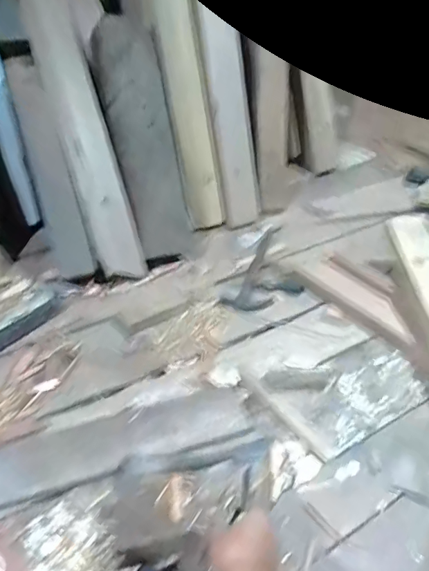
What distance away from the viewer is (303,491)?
2.463 ft

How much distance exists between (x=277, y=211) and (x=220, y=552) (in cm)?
107.0

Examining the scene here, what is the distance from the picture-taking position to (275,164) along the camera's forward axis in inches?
52.75

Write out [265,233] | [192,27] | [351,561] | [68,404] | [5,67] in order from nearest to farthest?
1. [351,561]
2. [68,404]
3. [5,67]
4. [192,27]
5. [265,233]

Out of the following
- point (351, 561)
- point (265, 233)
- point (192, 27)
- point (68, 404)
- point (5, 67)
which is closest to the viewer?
point (351, 561)

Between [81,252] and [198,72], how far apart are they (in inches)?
21.21

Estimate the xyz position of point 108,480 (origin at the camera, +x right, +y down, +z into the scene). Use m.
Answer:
(-0.168, 0.312, 0.731)

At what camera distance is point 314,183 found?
158.0 cm

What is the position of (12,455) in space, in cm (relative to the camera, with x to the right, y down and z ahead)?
(-33.5, 28.4, 76.2)

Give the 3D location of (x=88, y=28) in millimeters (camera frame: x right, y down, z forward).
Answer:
(-301, -612, 1092)

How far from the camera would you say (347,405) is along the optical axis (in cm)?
88.0

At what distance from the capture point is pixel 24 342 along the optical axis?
959 mm

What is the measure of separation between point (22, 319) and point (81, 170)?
34.8cm

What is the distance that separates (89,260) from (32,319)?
19.7 cm

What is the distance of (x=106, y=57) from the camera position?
105.2 centimetres

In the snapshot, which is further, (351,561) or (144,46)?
(144,46)

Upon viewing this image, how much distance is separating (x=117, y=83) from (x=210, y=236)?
0.443 m

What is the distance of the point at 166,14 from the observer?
42.39 inches

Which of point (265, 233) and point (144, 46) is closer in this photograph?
point (144, 46)

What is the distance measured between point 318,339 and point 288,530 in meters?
0.417

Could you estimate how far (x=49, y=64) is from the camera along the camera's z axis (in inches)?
40.98

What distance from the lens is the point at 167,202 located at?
1149 millimetres
